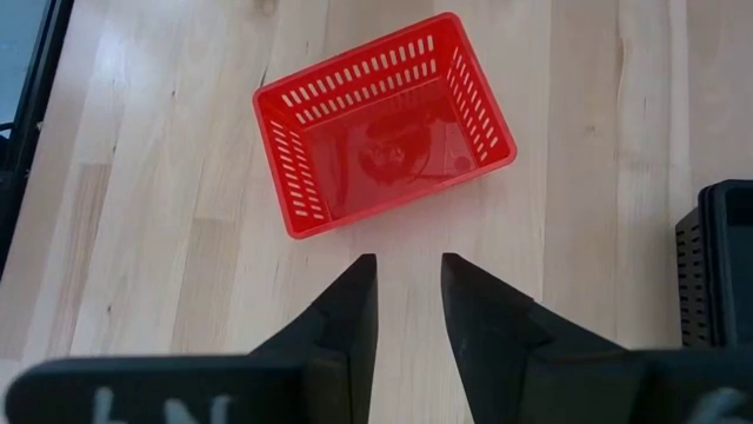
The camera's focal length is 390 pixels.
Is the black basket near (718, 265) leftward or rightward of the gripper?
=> right
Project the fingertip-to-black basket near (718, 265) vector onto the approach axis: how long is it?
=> ~8.1 cm
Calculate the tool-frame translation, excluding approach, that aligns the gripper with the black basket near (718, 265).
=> right: 16.9 cm, down: 4.0 cm
